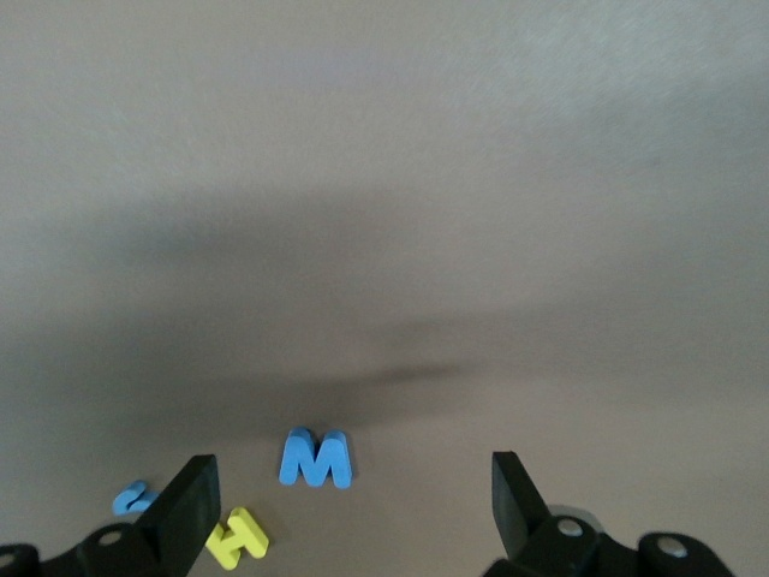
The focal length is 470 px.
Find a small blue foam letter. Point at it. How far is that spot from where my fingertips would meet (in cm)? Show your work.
Where the fingertips would meet: pixel (356, 459), depth ≈ 16.4 cm
Small blue foam letter: pixel (332, 457), depth ≈ 25.2 cm
Ahead = object depth - fingertip depth = 25.2 - 16.4 = 8.8 cm
Right of the fingertips ≈ -1.9 cm
Down from the fingertips ≈ 3.1 cm
Straight-line distance = √(ahead² + right² + down²) = √(8.8² + (-1.9)² + 3.1²) = 9.5 cm
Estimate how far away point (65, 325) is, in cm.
24.0
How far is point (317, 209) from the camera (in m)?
0.218
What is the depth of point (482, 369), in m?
0.238
